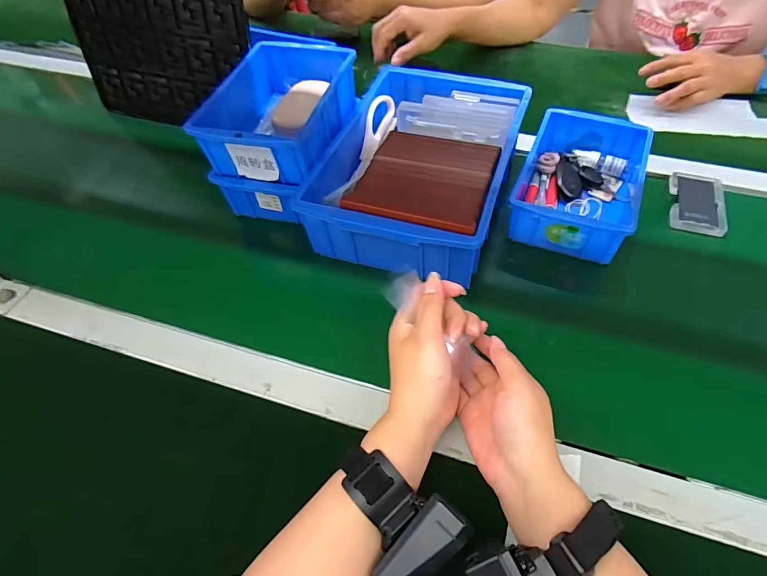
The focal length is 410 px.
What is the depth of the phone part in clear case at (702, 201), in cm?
51.9
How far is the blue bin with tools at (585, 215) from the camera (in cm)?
50.2
